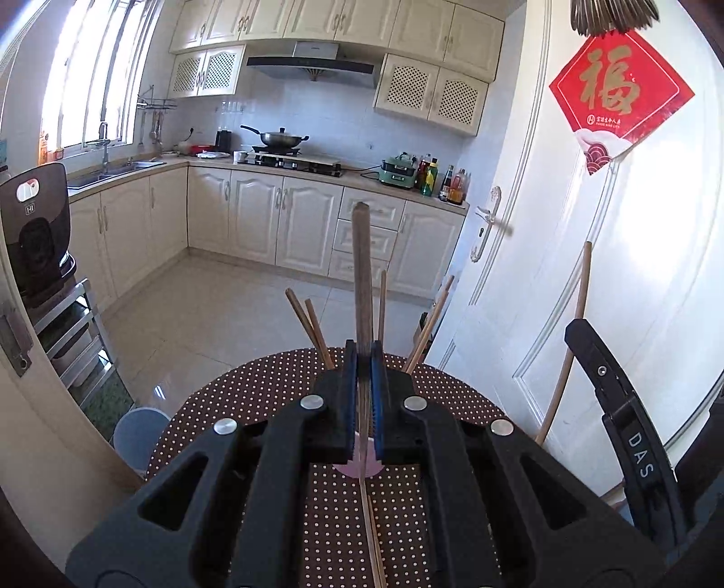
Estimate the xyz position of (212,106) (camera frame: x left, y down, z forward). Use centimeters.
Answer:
(127.1, -144.3, 175.9)

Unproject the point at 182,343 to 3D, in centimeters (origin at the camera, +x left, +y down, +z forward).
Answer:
(88.3, 31.9, 112.6)

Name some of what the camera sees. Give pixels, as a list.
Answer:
- dark chopstick [362,272]

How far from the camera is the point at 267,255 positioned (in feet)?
6.019

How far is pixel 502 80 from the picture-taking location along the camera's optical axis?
3.964 feet

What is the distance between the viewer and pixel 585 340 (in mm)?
109

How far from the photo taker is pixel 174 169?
1402mm

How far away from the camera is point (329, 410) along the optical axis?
7.9 cm

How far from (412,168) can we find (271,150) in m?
0.963

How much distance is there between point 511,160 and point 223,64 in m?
2.050

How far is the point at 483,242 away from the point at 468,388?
17.91 inches

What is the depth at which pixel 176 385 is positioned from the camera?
92.4cm

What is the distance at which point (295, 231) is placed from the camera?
174.0 cm

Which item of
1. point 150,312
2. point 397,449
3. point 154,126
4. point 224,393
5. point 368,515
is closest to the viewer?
point 397,449

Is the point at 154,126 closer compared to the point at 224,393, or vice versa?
the point at 224,393

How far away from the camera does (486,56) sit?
1.231 metres

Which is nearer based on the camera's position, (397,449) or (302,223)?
(397,449)

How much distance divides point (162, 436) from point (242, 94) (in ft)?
7.618
